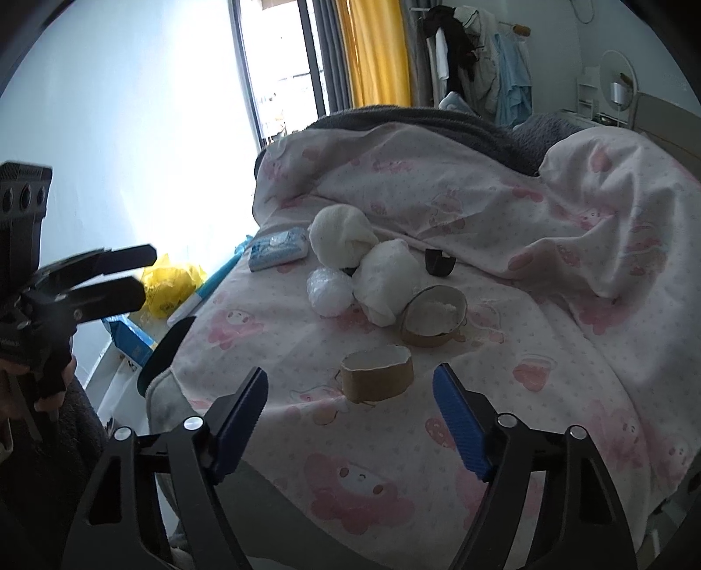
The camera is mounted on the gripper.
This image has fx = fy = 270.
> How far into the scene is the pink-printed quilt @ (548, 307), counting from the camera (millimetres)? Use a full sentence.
The distance from the camera to the pink-printed quilt @ (548, 307) is 213 mm.
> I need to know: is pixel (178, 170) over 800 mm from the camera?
yes
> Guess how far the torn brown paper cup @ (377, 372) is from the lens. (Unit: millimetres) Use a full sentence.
In this image, the depth of the torn brown paper cup @ (377, 372) is roughly 141 mm.
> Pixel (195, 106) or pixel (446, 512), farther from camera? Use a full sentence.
In this photo, of pixel (195, 106) and pixel (446, 512), the more distant one is pixel (195, 106).
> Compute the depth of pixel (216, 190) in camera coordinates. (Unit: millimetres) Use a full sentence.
Relative to the camera, pixel (216, 190) sits at a depth of 1575 mm.
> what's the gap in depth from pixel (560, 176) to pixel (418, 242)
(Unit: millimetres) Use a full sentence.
The depth offset of pixel (418, 242) relative to pixel (560, 176) is 114 mm.
